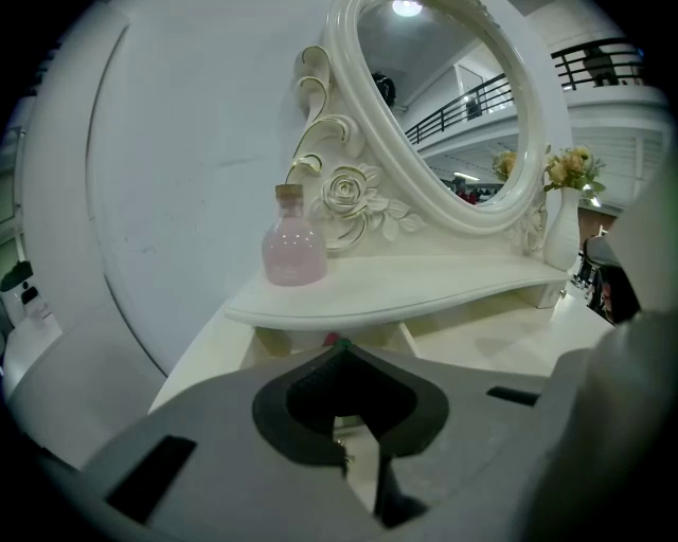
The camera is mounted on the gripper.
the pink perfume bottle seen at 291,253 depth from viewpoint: 16 centimeters.
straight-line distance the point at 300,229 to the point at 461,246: 29 centimeters.
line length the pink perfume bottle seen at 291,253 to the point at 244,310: 7 centimeters.
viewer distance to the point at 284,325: 12 centimeters.
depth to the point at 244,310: 12 centimeters.
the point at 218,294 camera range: 29 centimeters.
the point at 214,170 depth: 20 centimeters.
